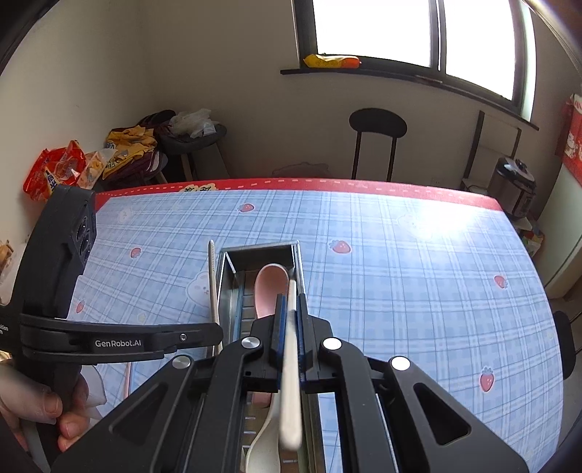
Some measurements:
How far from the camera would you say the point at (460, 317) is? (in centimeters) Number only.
20.4
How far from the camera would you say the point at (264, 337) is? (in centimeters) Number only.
8.5
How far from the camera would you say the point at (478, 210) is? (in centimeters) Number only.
33.4
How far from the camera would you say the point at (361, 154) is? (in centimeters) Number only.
102.7
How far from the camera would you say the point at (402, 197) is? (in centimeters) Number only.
37.5
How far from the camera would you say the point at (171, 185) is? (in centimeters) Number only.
49.5
